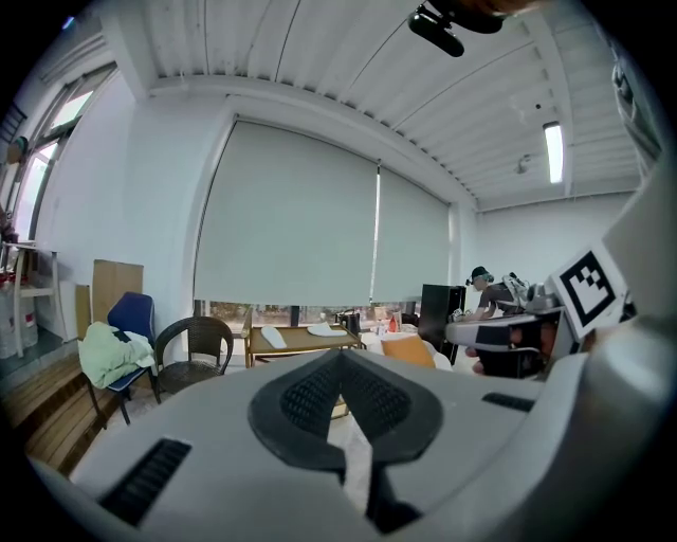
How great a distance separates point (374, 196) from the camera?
1840 mm

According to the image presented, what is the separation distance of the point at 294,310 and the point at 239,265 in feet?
2.13

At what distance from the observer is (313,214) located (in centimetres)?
150.8

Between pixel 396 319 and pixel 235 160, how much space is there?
2.52 m

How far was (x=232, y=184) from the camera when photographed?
3.841ft

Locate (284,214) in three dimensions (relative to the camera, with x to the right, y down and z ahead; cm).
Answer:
(-49.7, -52.2, 138.5)

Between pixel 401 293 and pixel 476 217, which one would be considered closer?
pixel 401 293

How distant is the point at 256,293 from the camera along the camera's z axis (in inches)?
50.97

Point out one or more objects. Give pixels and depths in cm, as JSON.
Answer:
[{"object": "slippers", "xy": [274, 337], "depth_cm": 88.0}]

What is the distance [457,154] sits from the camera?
1.77 m

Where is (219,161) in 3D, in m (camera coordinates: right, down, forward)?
(-1.089, -1.009, 1.097)

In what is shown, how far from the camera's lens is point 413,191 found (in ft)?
7.17

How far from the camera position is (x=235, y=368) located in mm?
1021

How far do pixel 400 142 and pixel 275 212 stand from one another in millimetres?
1815

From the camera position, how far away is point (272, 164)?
1314 mm

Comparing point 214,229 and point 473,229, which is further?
point 473,229

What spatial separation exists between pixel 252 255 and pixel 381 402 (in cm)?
144.1

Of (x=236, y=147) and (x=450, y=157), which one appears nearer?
(x=236, y=147)
